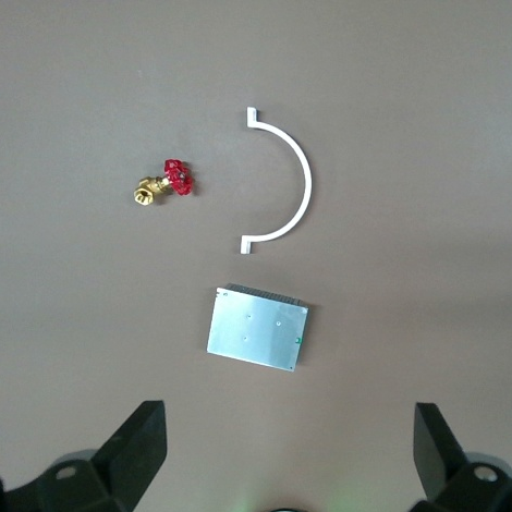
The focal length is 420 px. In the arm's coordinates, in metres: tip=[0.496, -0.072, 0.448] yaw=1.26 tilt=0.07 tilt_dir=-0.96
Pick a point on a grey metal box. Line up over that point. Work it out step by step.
Grey metal box: pixel (258, 326)
Where the gripper would land: (323, 263)
Error right in the image ≈ -0.092 m
Error up in the image ≈ -0.083 m
Image right, in the arm's axes = (cos(yaw), sin(yaw)) = (cos(1.26), sin(1.26)) = (0.306, 0.952)
Image up, in the arm's axes = (-sin(yaw), cos(yaw)) = (-0.952, 0.306)
Move = error right · image right + error up · image up = -0.092 · (0.306, 0.952) + (-0.083) · (-0.952, 0.306) = (0.051, -0.113) m
New position = tip + move = (0.496, -0.072) + (0.051, -0.113) = (0.547, -0.185) m
Distance to move = √(0.051² + (-0.113)²) = 0.124 m
Already lined up (within 0.02 m)? 0.124 ≥ 0.02, so no
